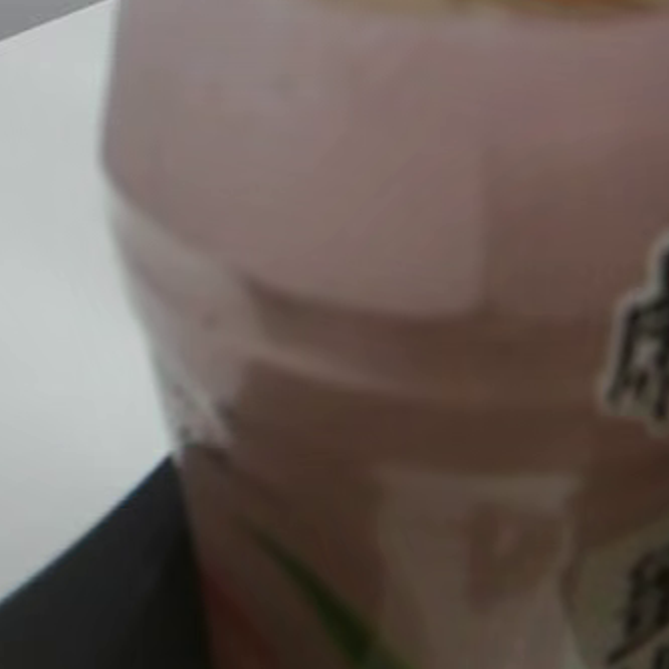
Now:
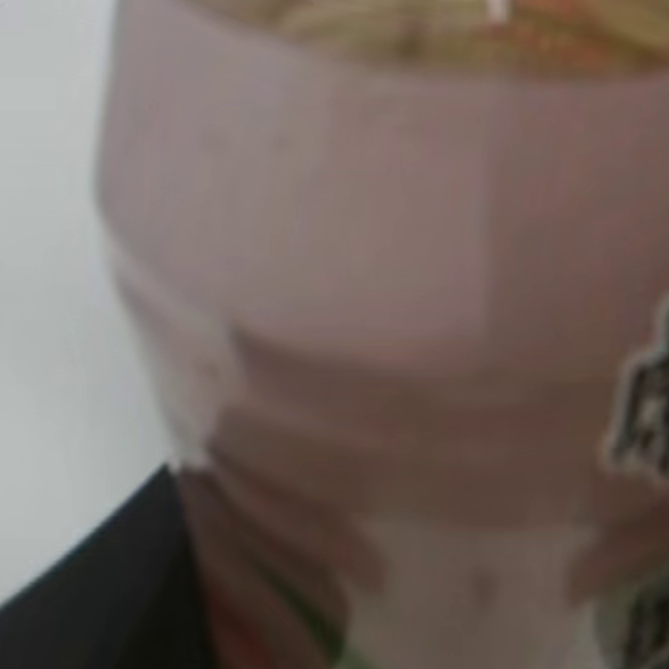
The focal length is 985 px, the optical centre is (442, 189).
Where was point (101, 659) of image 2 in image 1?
on the gripper
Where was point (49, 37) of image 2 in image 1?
out of view
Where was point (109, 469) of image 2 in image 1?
out of view
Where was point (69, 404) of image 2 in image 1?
out of view
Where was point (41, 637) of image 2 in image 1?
on the gripper
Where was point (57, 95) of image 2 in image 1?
out of view
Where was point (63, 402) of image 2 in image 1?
out of view
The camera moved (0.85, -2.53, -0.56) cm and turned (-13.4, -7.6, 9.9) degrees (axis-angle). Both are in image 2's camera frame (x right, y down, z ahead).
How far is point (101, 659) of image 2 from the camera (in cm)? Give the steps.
Same point in image 1: it moves with the camera, so can't triangulate
Depth by eye ~ 7.1 cm
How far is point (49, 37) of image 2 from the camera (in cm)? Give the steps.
Same point in image 1: out of view, so can't triangulate
Depth by eye ~ 40.6 cm
